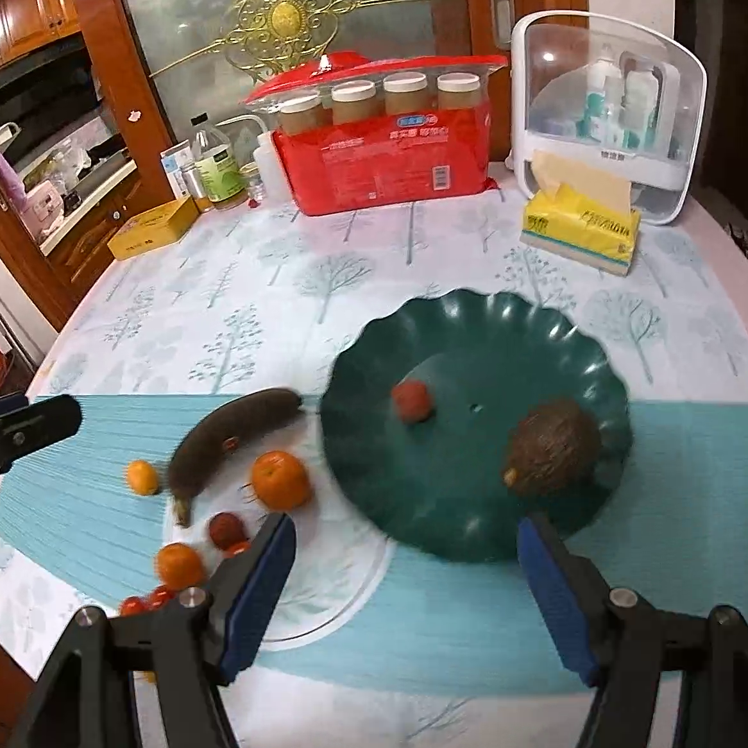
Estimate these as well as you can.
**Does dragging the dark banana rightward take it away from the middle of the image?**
no

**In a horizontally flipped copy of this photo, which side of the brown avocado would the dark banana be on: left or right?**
right

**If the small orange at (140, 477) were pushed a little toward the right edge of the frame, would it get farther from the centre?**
no

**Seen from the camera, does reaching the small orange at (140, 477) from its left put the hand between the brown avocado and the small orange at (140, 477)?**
no

